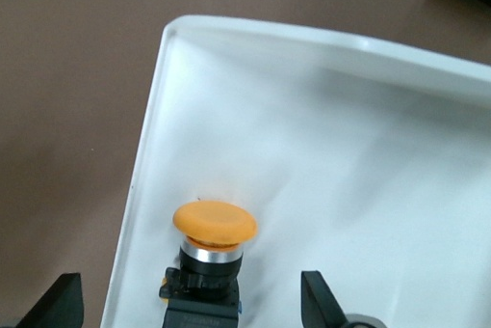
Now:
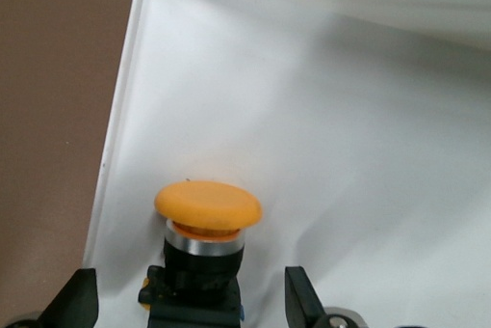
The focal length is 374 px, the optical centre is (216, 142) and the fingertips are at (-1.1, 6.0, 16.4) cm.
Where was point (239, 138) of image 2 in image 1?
[243, 164]
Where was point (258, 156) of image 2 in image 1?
[259, 179]
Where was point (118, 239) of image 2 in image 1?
[143, 245]
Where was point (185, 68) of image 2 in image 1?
[201, 109]
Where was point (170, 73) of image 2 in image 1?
[190, 113]
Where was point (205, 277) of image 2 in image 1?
[211, 279]
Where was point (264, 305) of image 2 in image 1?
[259, 301]
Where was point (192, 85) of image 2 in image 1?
[206, 122]
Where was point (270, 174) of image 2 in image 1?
[268, 193]
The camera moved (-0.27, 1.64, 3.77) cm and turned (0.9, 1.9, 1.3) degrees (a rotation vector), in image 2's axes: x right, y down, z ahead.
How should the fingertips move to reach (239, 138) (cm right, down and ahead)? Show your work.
Same point in image 1: (243, 164)
Lens distortion: small
Corrected for the turn = (243, 164) rotated by (-0.9, -1.9, -1.3) degrees = (231, 169)
Parallax in y = 169 - 138 = 31 px
Pixels from centre = 169 - 142 = 27 px
Depth = (focal length * move down - pixels from centre * move ahead) / parallax = (374 * 1.64 - 27 * 3.77) / 31 = (613.36 - 101.79) / 31 = 511.57 / 31 = 16.5 cm
Right of the camera = (x - centre x) * depth / focal length = (239 - 216) * 16.5 / 374 = 1.0 cm
Down from the camera = (y - centre y) * depth / focal length = (138 - 142) * 16.5 / 374 = -0.2 cm
Offset = (right, down, depth) - fingertips = (1.0, -0.2, 16.5) - (-1.1, 6.0, 16.4) = (2.1, -6.2, 0.1) cm
Would the fingertips close on that exact spot? no
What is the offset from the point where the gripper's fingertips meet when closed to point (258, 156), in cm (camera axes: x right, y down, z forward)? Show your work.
Same point in image 1: (259, 179)
Lens distortion: small
Corrected for the turn = (259, 179) rotated by (-0.9, -1.9, -1.3) degrees = (247, 184)
Parallax in y = 184 - 156 = 28 px
Pixels from centre = 184 - 142 = 42 px
Depth = (focal length * move down - pixels from centre * move ahead) / parallax = (374 * 1.64 - 42 * 3.77) / 28 = (613.36 - 158.34) / 28 = 455.02 / 28 = 16.3 cm
Right of the camera = (x - centre x) * depth / focal length = (258 - 216) * 16.3 / 374 = 1.8 cm
Down from the camera = (y - centre y) * depth / focal length = (156 - 142) * 16.3 / 374 = 0.6 cm
Offset = (right, down, depth) - fingertips = (1.8, 0.6, 16.3) - (-1.1, 6.0, 16.4) = (2.9, -5.4, -0.1) cm
Would the fingertips close on that exact spot? no
